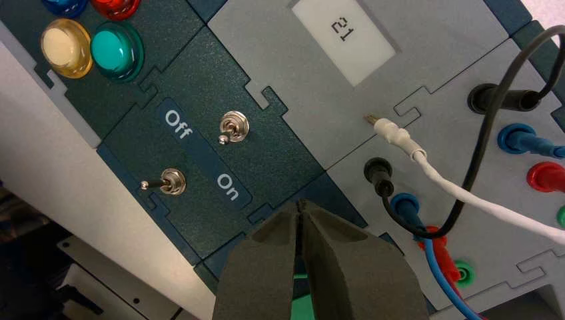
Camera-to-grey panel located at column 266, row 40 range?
143 millimetres
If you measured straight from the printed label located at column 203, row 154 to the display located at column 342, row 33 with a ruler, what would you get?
99 millimetres
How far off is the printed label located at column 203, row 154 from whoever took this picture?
164 millimetres
